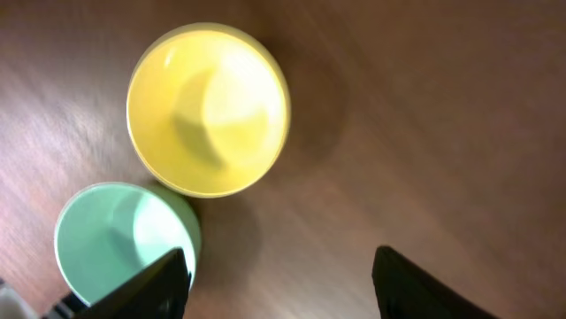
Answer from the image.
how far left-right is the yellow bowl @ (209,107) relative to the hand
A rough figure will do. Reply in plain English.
It's 7 cm to the left.
